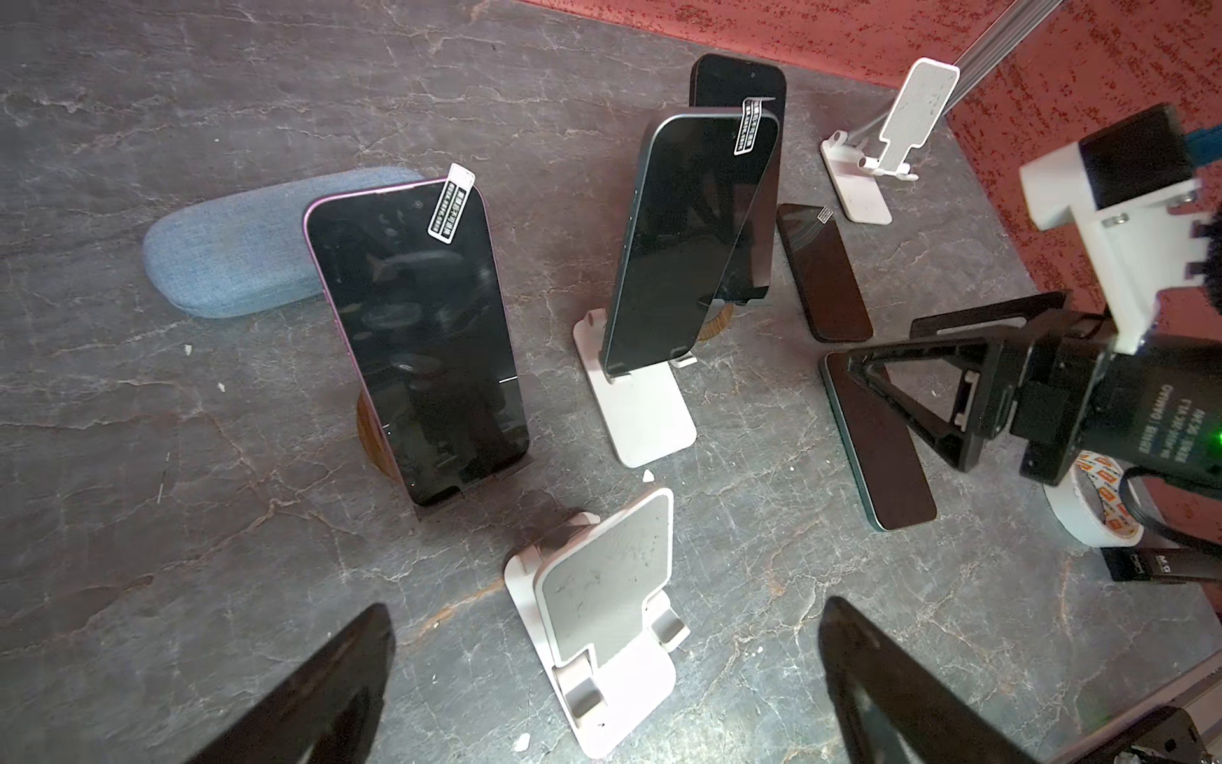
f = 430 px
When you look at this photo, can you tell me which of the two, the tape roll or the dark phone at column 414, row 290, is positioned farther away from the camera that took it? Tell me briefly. I think the tape roll.
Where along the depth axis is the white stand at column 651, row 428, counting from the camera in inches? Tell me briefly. I'd say 12.3 inches.
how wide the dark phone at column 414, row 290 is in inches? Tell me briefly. About 2.7 inches.
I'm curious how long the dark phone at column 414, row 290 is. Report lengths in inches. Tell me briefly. Maybe 5.6 inches.
